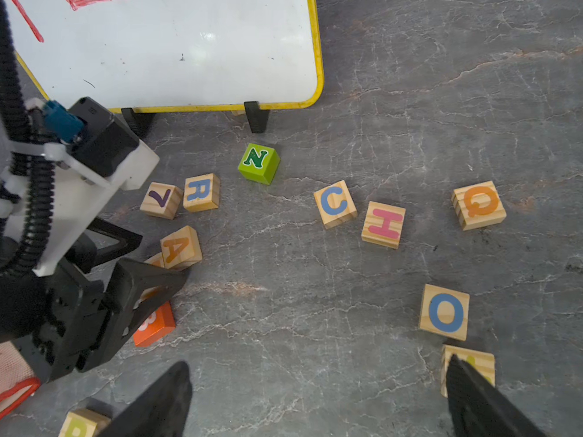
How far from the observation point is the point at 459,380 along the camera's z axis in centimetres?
8.3

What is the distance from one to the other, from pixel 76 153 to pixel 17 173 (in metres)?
0.025

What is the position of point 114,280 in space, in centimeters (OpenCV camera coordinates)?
(-11.6, 3.8, 20.8)

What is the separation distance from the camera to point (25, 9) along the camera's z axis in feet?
0.977

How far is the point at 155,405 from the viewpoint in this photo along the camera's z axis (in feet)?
0.274

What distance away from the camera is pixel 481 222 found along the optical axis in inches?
8.40

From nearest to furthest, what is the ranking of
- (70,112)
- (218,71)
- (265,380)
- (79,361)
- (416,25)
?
1. (70,112)
2. (79,361)
3. (265,380)
4. (218,71)
5. (416,25)

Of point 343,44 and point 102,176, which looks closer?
point 102,176

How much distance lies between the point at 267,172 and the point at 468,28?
0.256 metres

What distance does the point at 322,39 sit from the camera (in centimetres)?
34.3

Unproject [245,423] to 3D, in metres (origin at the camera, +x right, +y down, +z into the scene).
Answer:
(-0.033, 0.141, 0.226)

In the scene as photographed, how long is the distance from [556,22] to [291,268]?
1.129 ft

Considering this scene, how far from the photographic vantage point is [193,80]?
0.303 metres

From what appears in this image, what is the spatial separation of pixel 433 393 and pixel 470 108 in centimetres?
22.9

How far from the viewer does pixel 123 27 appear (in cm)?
28.5

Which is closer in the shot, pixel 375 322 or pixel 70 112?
pixel 70 112

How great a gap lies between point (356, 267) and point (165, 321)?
0.528ft

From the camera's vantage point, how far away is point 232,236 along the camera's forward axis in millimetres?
284

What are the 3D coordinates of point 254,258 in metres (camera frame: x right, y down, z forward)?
(-0.031, 0.033, 0.270)

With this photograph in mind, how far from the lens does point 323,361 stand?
224mm

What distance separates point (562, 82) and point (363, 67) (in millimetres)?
185

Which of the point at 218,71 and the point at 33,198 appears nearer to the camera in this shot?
the point at 33,198

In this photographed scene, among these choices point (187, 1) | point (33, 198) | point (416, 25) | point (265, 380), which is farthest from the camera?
point (416, 25)
